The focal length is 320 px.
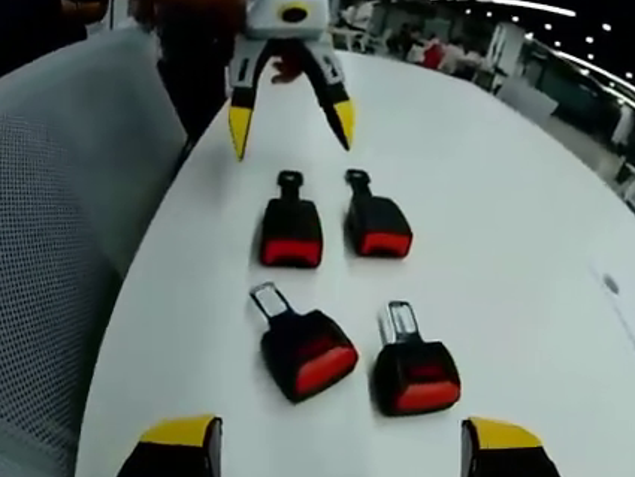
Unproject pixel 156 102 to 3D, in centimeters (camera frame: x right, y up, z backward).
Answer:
(-21.4, 18.5, -35.6)

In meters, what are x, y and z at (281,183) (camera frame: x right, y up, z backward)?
(-0.042, 0.065, -0.366)

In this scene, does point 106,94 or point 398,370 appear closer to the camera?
point 398,370

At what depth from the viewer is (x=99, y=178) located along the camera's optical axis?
258 mm

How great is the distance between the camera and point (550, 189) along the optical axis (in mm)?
549

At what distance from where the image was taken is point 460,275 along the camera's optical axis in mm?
299

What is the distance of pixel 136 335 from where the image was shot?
0.202 metres

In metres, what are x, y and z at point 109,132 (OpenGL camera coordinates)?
(-0.222, 0.119, -0.275)

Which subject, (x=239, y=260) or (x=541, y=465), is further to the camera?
(x=239, y=260)

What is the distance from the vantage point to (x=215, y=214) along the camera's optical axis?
0.316 m

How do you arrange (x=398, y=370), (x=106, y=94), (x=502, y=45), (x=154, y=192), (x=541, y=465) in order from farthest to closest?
(x=502, y=45) > (x=154, y=192) > (x=106, y=94) > (x=398, y=370) > (x=541, y=465)

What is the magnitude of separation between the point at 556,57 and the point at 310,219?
6.117m

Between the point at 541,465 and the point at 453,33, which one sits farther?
the point at 453,33

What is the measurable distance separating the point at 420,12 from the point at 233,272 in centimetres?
592.3

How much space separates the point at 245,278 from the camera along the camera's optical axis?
259mm

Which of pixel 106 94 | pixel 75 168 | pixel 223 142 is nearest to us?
pixel 75 168

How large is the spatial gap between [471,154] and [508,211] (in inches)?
7.41

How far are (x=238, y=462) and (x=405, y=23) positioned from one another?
19.585 feet

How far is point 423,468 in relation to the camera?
158 millimetres

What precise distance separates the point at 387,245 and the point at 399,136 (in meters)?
0.340

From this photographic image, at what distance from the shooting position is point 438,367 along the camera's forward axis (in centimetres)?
18.9

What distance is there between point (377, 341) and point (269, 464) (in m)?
0.122

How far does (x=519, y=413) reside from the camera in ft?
0.621
